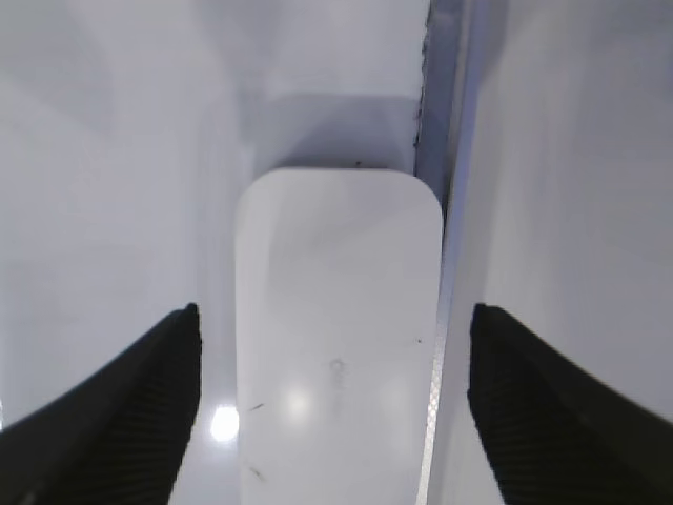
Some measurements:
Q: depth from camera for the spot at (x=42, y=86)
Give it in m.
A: 0.156 m.
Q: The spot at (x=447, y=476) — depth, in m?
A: 0.227 m.
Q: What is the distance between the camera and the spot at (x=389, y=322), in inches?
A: 6.0 in.
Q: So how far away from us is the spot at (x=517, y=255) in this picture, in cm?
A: 19.4 cm.
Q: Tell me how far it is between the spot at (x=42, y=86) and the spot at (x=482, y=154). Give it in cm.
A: 14.2 cm.
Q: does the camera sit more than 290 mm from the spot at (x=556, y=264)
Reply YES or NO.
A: NO.
